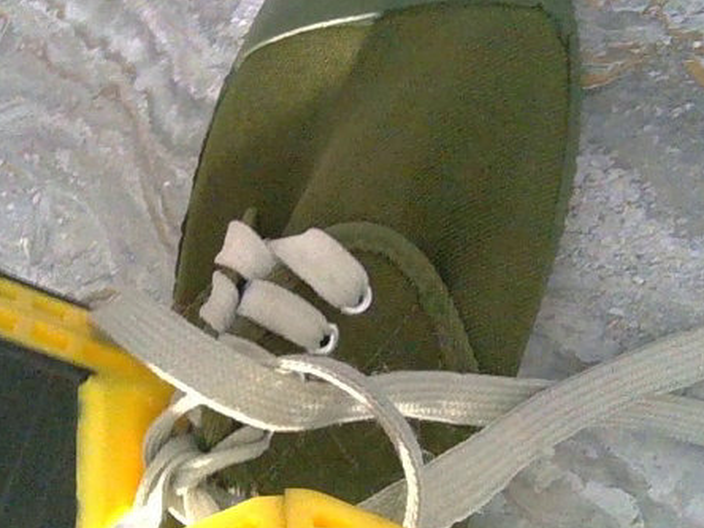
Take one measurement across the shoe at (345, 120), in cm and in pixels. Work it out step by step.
True size ~ 9.3 cm
Edges: (221, 95), (573, 168)
Size in the image = sqrt((573 - 221)**2 + (168 - 95)**2) = 359 px
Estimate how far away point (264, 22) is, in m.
0.169
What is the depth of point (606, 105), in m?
0.160
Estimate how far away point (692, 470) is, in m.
0.145
